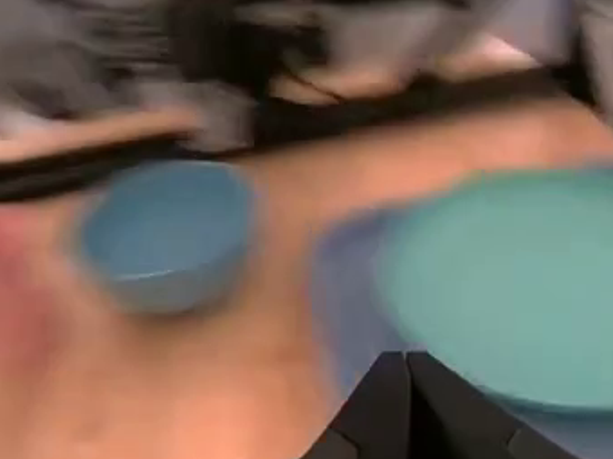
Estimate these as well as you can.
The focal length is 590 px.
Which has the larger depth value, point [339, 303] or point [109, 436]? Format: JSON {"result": "point [339, 303]"}
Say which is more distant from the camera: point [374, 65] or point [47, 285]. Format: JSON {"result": "point [374, 65]"}
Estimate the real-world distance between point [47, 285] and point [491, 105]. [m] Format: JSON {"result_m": 0.509}
